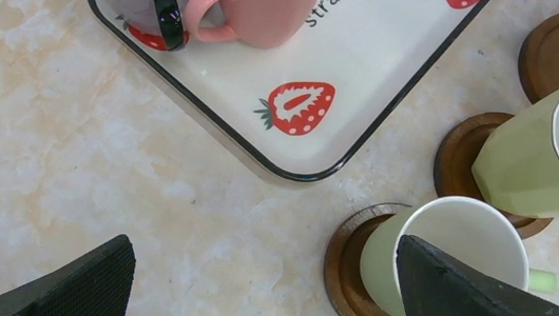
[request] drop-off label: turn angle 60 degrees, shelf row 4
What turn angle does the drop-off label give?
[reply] The label gives a turn angle of 60 degrees.
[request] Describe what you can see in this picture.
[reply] A white tray with a dark rim and strawberry pictures holds a pink mug and a dark one, with pale green mugs on brown wooden coasters nearby and black gripper fingers at the bottom edge.
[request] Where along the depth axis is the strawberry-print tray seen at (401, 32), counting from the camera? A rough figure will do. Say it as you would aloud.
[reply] forty-one centimetres
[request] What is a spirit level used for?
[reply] A spirit level is used to check whether a surface is perfectly horizontal or vertical.
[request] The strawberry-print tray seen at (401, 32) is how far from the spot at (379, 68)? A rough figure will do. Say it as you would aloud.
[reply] four centimetres
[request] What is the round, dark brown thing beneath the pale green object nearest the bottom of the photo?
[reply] It is a wooden coaster.
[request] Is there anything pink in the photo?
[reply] Yes, there is.
